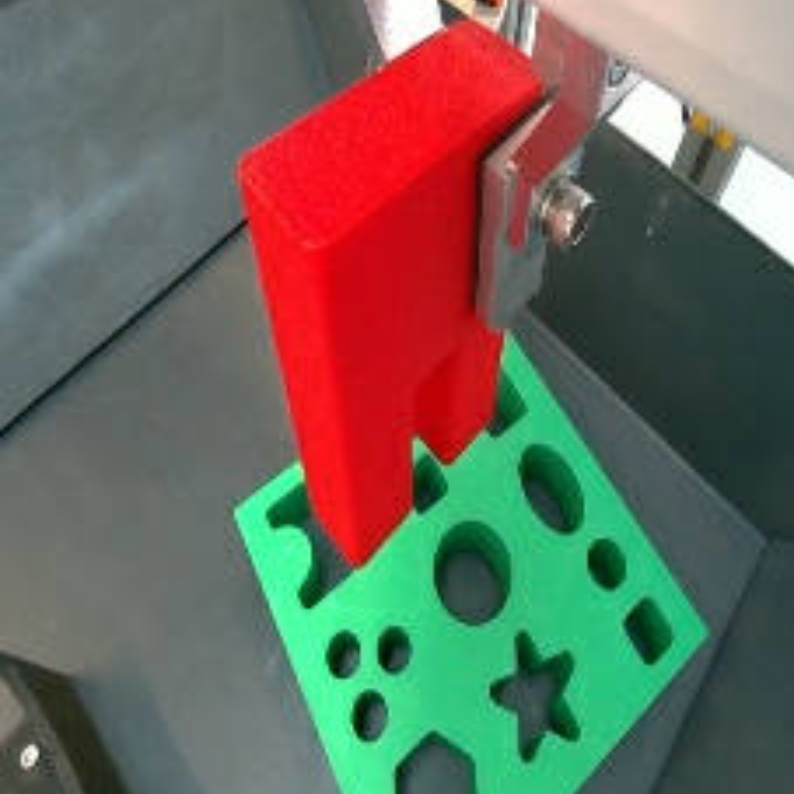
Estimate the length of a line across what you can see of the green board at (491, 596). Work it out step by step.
Physical size ≈ 23.0 cm
Opposite edges: (310, 702), (630, 516)
Apparent size = √((630 − 310)² + (702 − 516)²) = 370 px
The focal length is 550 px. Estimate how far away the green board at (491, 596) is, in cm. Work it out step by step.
Depth = focal length × physical size ÷ apparent size = 550 × 23.0 ÷ 370 = 34.2 cm
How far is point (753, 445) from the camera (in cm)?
40.8
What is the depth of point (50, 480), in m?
0.431
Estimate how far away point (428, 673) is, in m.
0.337
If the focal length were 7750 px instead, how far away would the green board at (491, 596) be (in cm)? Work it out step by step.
Depth = focal length × physical size ÷ apparent size = 7750 × 23.0 ÷ 370 = 481.8 cm
